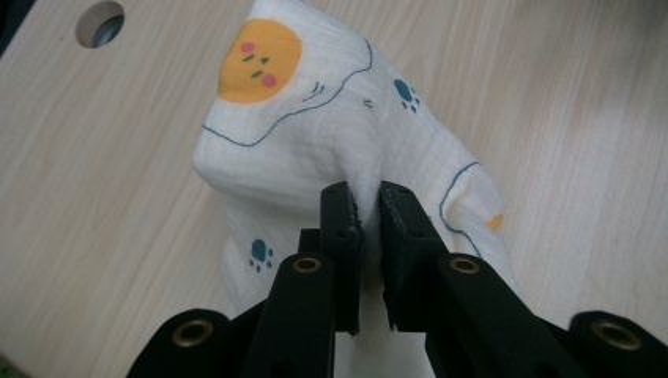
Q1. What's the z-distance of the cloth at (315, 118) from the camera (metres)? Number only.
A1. 0.100

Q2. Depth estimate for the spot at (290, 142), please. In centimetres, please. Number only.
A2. 10.6

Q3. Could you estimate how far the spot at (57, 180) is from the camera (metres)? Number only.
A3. 0.268

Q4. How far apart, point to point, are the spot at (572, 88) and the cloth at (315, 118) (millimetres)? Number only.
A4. 201

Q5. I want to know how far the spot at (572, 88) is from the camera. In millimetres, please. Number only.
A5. 217

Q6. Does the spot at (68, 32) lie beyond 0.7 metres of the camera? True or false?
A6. false

